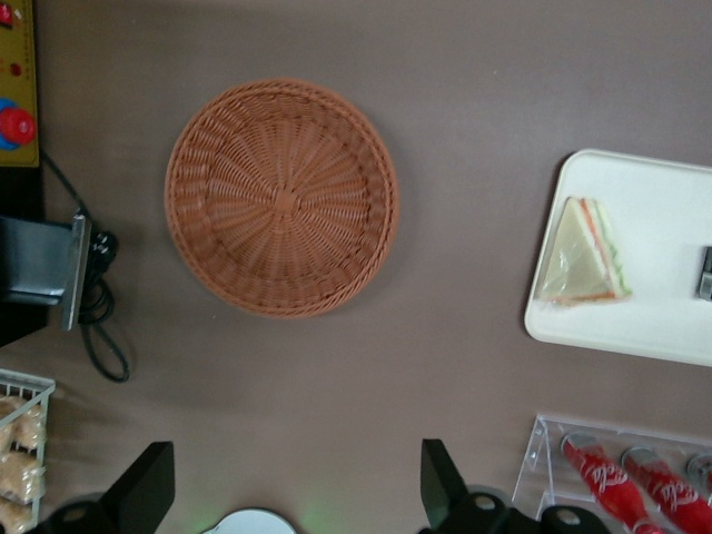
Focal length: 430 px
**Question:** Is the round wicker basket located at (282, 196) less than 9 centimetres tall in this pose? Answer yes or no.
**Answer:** yes

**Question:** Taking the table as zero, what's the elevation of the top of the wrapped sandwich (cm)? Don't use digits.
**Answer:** eleven centimetres

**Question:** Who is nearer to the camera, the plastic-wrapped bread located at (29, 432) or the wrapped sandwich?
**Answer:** the wrapped sandwich

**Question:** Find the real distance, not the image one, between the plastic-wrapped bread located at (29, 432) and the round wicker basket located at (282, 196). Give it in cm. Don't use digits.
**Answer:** fifty-one centimetres

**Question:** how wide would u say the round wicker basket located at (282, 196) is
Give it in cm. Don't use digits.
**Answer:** twenty-nine centimetres

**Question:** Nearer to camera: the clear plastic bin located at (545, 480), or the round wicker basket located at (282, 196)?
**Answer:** the round wicker basket

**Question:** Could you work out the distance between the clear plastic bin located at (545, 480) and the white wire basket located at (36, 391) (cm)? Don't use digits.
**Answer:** eighty centimetres

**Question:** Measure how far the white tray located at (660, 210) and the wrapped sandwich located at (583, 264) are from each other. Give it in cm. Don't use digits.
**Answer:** fifteen centimetres

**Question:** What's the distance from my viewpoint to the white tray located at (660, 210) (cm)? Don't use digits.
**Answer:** fifty-eight centimetres

